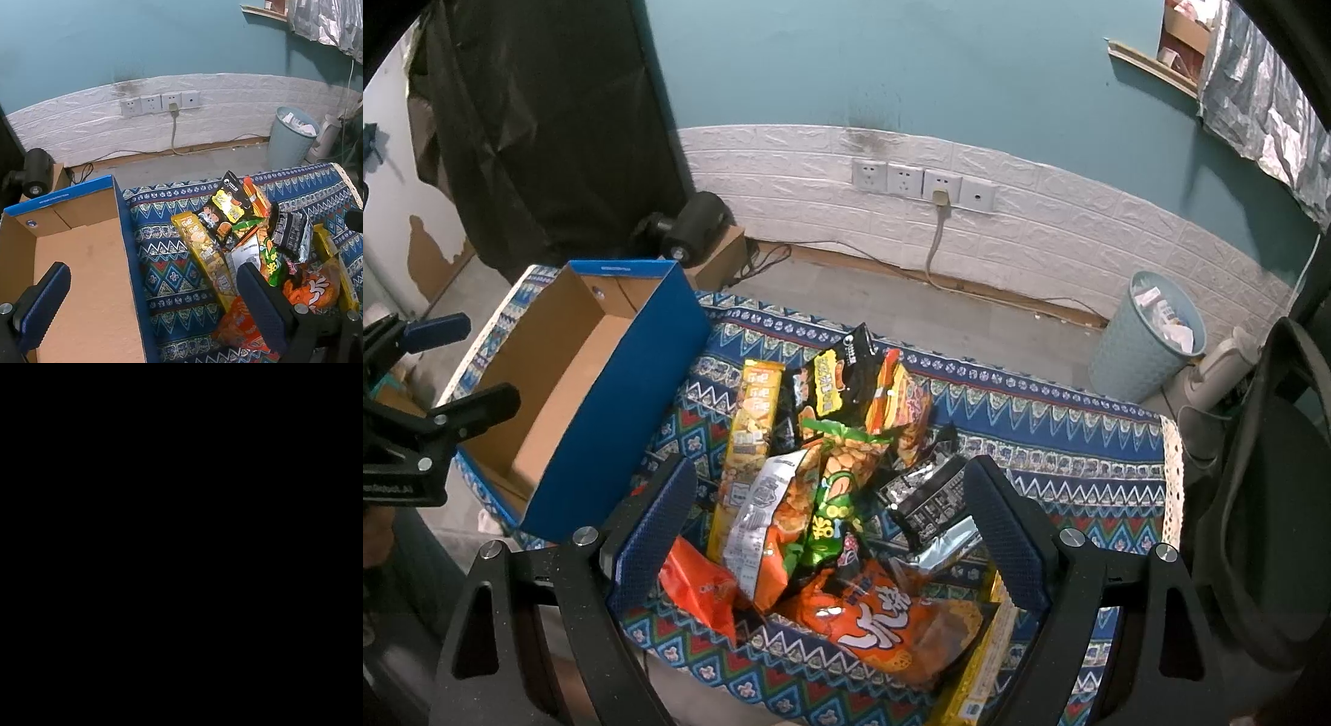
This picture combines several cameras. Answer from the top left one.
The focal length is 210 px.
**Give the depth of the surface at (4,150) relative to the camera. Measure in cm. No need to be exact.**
64 cm.

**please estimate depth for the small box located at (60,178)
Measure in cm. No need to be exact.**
85 cm.

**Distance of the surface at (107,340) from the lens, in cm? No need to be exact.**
25 cm.

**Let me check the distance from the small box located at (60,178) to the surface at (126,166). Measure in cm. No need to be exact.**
33 cm.

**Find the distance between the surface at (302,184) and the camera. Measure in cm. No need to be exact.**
48 cm.

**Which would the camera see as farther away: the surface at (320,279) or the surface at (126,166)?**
The surface at (126,166).

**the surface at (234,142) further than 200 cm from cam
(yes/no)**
No.

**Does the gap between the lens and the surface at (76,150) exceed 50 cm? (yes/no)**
Yes.

